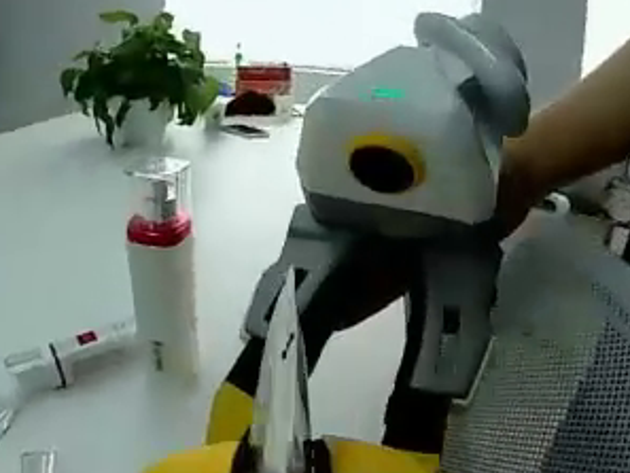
Query: Turning the camera which way, left or right, would fail to move the plant toward the centre of the frame?
Result: Right.
Query: When rendering a z-buffer whose values increase with distance from the camera, which has the larger value, the bottle at (158,225) or the plant?
Result: The plant.
